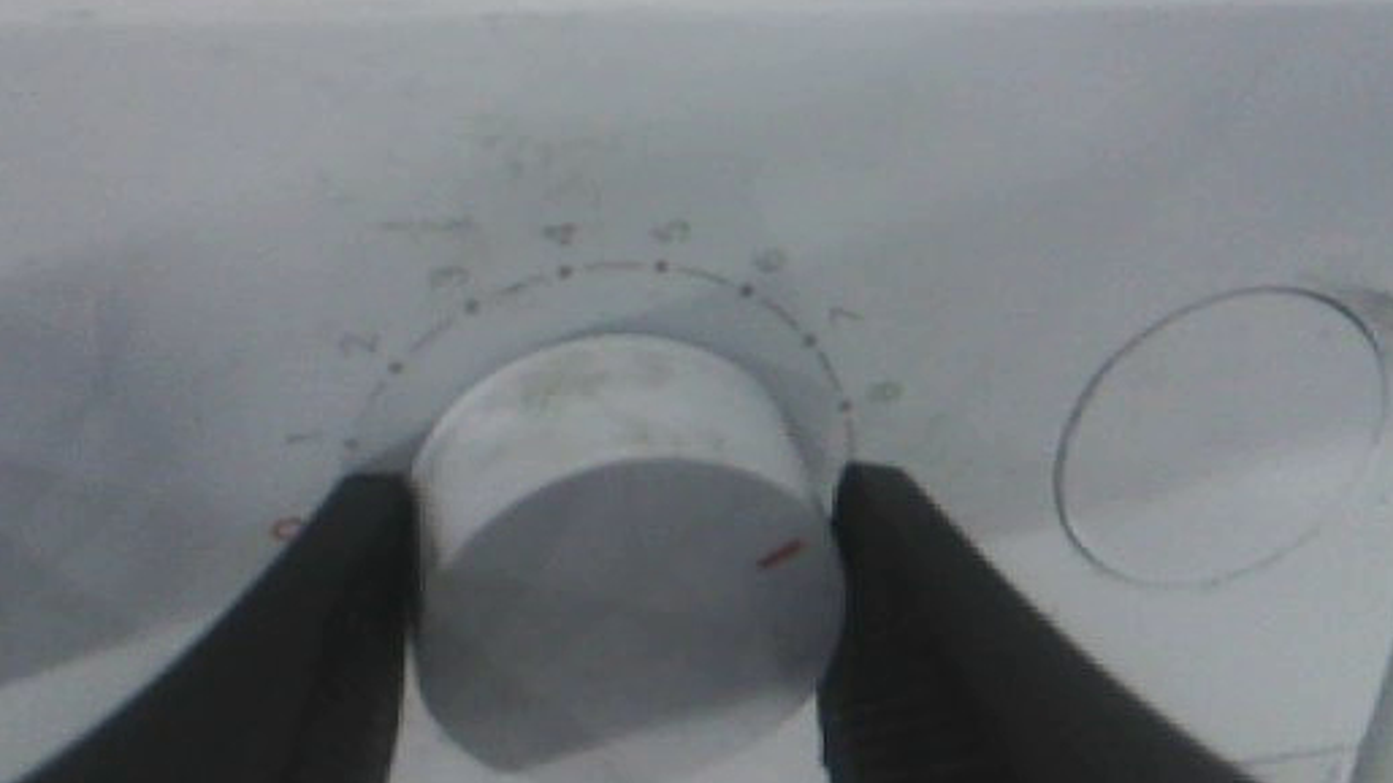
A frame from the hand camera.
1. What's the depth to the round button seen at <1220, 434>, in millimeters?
It's about 135 millimeters away.
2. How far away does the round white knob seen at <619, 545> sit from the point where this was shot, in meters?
Around 0.105 meters.
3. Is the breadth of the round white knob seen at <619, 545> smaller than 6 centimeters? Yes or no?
Yes.
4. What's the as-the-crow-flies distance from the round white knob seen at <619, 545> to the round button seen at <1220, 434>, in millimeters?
Straight line: 67 millimeters.
